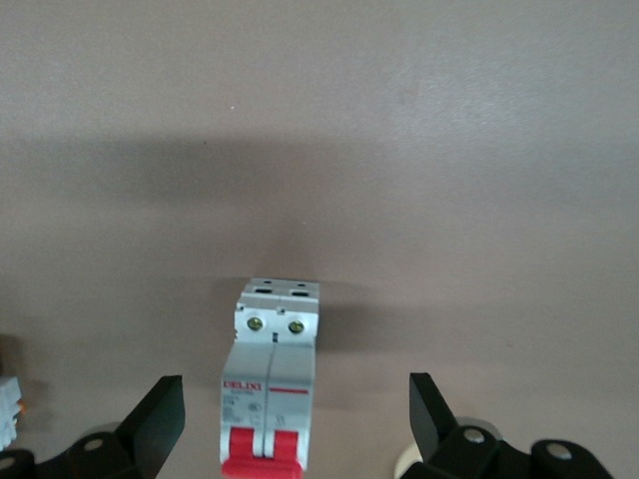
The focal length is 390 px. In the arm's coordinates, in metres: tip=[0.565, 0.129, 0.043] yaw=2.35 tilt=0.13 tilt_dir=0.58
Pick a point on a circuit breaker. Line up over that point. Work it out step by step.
Circuit breaker: pixel (268, 389)
Where the gripper would land: (296, 381)
Error right in the image ≈ -0.009 m
Error up in the image ≈ 0.006 m (as if seen from straight overhead; perspective puts the point's pixel below the landing spot)
Image right, in the arm's axes = (cos(yaw), sin(yaw)) = (cos(2.35), sin(2.35)) = (-0.703, 0.711)
Image up, in the arm's axes = (-sin(yaw), cos(yaw)) = (-0.711, -0.703)
Move = error right × image right + error up × image up = -0.009 × (-0.703, 0.711) + 0.006 × (-0.711, -0.703) = (0.002, -0.011) m
Target = tip + move = (0.565, 0.129) + (0.002, -0.011) = (0.567, 0.118) m
Distance to move = √(0.002² + (-0.011)²) = 0.011 m
Already lined up (within 0.02 m)? 0.011 < 0.02, so yes
